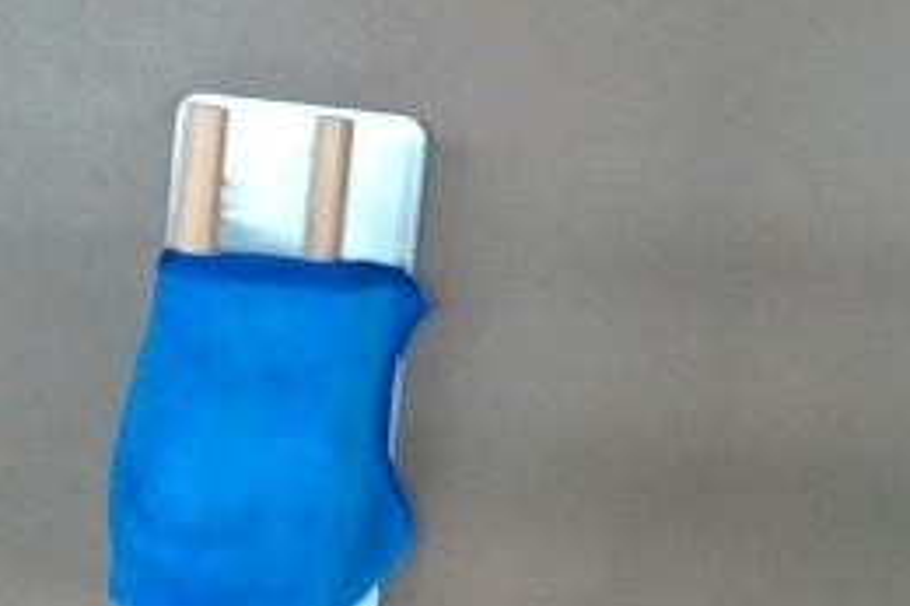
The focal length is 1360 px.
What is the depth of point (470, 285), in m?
0.60
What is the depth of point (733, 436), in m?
0.61
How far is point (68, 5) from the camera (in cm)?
58.4
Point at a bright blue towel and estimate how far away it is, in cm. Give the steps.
Location: (257, 516)
Opposite edges: (118, 449), (391, 462)
Span in pixels = √((391 - 118)² + (462 - 449)²) = 273 px
Actual span ≈ 10.6 cm
Distance from the camera = focal length · actual span / span in pixels = 1360 · 10.6 / 273 = 52.8 cm
